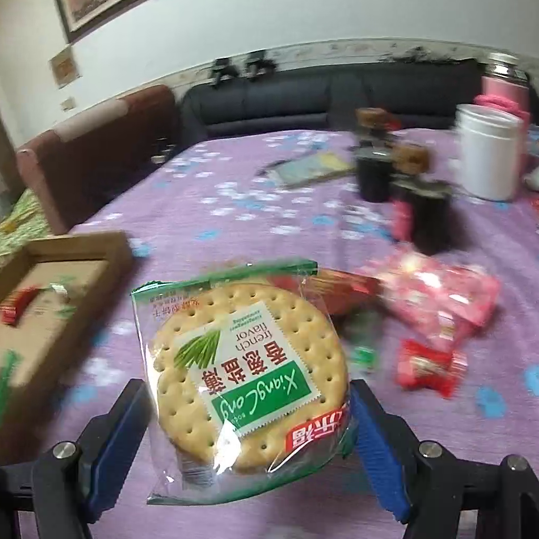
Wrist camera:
Depth estimate for the box seen at (101, 272), please.
(A) 25.4 inches
(B) 5.5 inches
(C) 11.8 inches
Answer:
C
Jaw opening for the bagged round cracker?
(A) 5.7 inches
(B) 2.8 inches
Answer:
B
